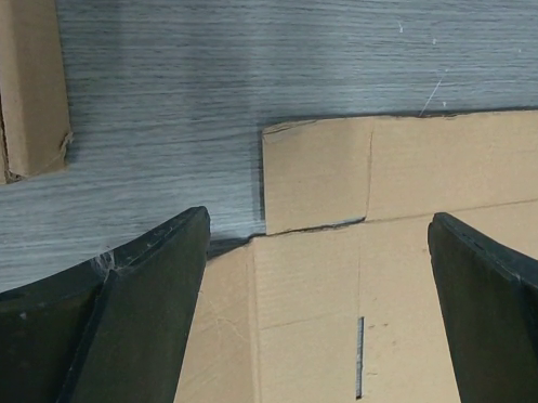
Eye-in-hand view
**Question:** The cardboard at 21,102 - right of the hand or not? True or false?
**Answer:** False.

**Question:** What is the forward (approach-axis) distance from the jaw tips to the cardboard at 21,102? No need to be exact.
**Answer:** Approximately 1 centimeter.

